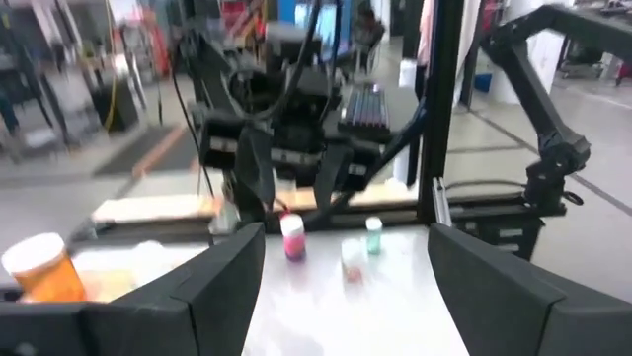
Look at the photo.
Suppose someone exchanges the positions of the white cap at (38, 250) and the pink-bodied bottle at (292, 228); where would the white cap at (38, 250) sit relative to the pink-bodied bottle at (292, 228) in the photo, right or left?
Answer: Right.
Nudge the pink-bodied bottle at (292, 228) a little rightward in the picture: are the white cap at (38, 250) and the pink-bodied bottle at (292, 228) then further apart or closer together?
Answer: Further apart.
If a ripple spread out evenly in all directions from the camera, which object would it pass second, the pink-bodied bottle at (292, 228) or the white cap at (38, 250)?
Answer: The pink-bodied bottle.
